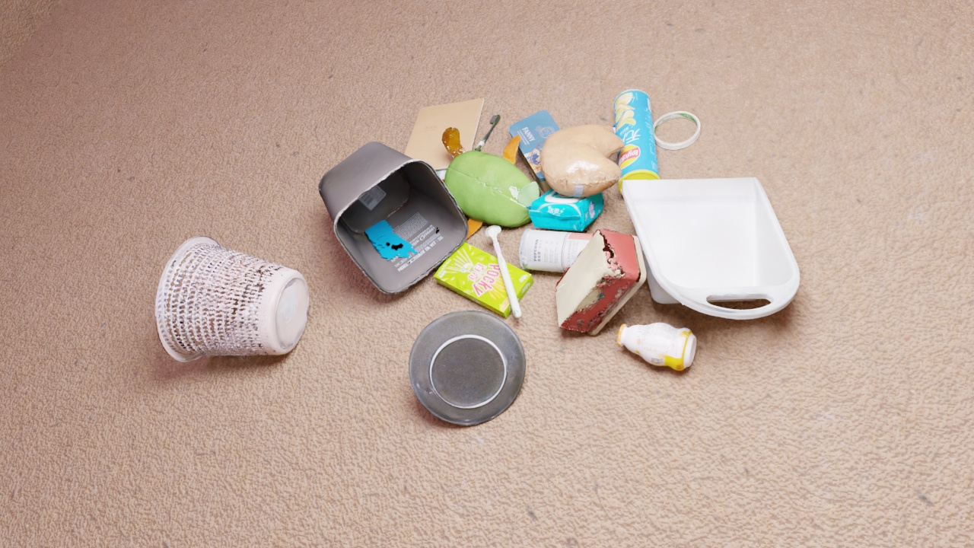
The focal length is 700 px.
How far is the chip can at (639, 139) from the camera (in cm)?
124.7
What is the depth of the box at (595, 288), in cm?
104.1
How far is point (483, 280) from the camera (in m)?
1.19
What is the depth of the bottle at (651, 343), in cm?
102.1
